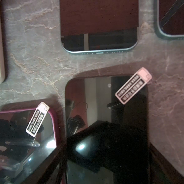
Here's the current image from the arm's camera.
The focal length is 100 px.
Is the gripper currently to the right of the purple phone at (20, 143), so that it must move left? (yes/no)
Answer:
Yes
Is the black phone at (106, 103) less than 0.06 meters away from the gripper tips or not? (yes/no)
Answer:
Yes
